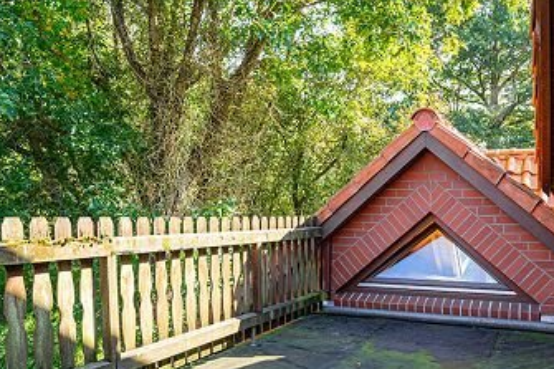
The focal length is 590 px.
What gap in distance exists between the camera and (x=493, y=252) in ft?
19.9

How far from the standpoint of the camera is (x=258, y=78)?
1044cm

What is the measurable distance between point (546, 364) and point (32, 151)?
22.1 feet

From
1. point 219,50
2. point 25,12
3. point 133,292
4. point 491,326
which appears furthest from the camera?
point 219,50

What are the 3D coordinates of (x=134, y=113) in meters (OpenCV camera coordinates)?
(-2.15, -1.06, 9.08)

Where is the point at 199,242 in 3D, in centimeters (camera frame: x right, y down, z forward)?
(-64, 48, 486)

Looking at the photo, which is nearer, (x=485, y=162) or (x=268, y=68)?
(x=485, y=162)

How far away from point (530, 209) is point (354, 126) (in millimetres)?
7814

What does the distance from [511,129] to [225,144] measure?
548 inches

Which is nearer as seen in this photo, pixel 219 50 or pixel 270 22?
pixel 270 22

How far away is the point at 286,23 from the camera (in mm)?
7975

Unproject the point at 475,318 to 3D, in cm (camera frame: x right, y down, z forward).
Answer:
(201, 136, 592)

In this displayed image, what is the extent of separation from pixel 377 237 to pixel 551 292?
1.87 m

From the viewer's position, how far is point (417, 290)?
6.46m

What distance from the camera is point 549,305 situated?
576cm

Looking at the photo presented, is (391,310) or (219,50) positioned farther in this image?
(219,50)

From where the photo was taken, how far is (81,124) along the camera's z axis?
7534 millimetres

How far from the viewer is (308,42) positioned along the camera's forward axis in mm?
8748

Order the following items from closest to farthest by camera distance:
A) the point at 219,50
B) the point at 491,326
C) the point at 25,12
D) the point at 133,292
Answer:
the point at 133,292 < the point at 491,326 < the point at 25,12 < the point at 219,50

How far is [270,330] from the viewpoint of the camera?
19.2ft

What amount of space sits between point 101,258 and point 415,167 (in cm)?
387

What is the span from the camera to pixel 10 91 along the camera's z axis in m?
6.35

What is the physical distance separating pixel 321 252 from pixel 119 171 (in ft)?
11.3
